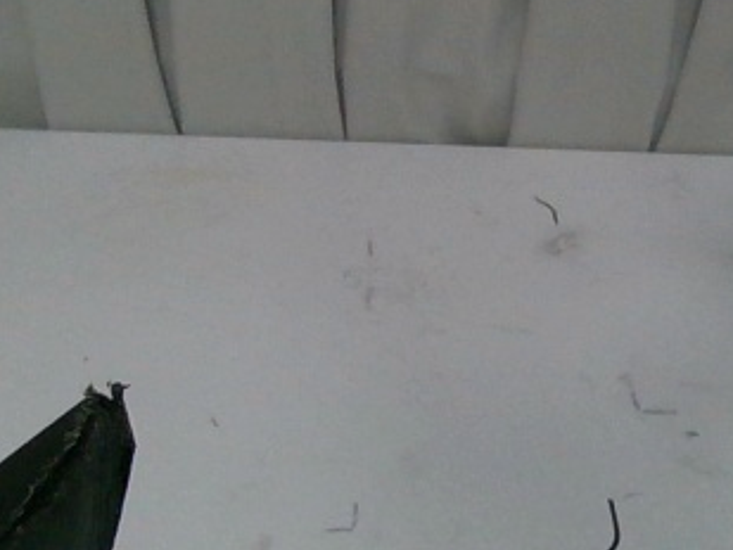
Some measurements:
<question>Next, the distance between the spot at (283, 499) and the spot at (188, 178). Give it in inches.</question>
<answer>11.4 inches.</answer>
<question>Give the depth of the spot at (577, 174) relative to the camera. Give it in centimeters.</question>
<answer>66.3 centimeters.</answer>
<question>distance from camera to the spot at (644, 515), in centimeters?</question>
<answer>41.7 centimeters.</answer>
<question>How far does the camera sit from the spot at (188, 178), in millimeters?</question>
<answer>648 millimeters.</answer>
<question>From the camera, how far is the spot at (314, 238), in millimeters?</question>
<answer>594 millimeters.</answer>
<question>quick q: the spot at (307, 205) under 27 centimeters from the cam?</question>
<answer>No.</answer>
